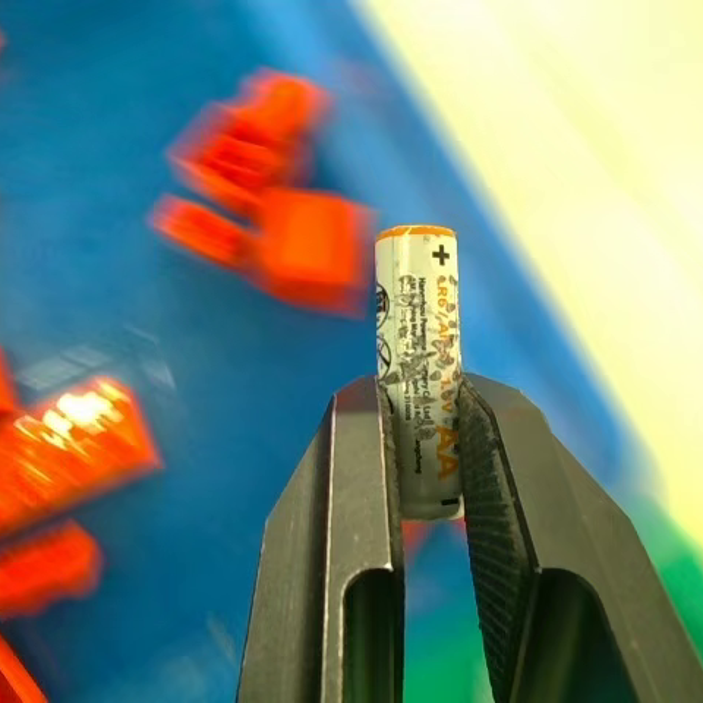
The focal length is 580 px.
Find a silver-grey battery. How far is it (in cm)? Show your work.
Pixel: (418, 368)
Edge pixels: (414, 225), (425, 519)
Apparent span = sqrt((425 - 414)^2 + (519 - 225)^2) = 294 px
True span: about 4.7 cm
Distance = focal length * true span / apparent span = 580 * 4.7 / 294 = 9.3 cm
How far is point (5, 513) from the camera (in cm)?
17.2
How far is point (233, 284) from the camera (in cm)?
19.7
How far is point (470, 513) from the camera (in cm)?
8.4
